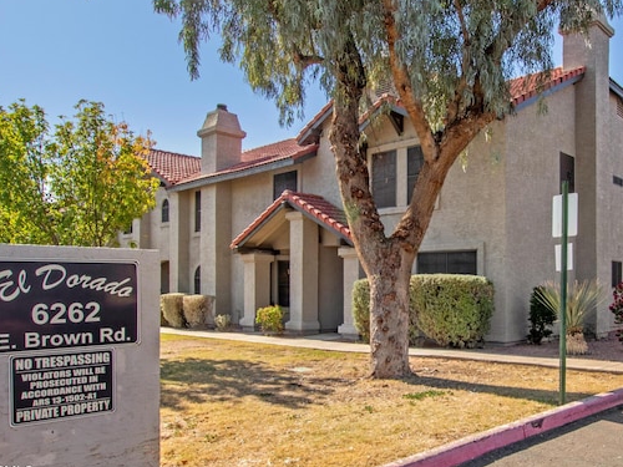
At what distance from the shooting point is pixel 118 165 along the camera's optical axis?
578 inches

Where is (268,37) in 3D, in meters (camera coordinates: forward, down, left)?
(10.11, -3.29, 0.72)

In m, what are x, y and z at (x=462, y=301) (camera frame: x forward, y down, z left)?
(13.50, 1.56, -3.45)

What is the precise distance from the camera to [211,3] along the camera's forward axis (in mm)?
10783

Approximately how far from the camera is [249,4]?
9.69 metres

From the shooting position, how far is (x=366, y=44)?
9.32m

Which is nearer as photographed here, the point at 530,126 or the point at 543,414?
the point at 543,414

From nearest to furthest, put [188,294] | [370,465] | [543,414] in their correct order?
[370,465]
[543,414]
[188,294]

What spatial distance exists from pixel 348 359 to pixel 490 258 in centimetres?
458

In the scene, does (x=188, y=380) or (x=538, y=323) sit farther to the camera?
(x=538, y=323)

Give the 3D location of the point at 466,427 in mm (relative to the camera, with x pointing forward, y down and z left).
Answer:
(6590, 2163, -1726)

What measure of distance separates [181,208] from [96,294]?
20163 mm

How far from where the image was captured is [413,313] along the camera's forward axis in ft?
47.4

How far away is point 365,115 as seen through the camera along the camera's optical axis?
46.4 ft

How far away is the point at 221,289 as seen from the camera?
2254 cm

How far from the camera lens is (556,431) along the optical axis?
672 centimetres

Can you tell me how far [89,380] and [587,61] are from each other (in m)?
16.7

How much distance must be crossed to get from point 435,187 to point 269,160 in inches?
457

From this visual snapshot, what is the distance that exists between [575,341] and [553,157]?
5.59 meters

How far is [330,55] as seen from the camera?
932 cm

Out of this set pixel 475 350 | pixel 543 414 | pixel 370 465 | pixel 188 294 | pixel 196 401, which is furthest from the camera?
pixel 188 294

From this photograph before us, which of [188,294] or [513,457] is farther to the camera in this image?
[188,294]

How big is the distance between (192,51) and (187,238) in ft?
47.4
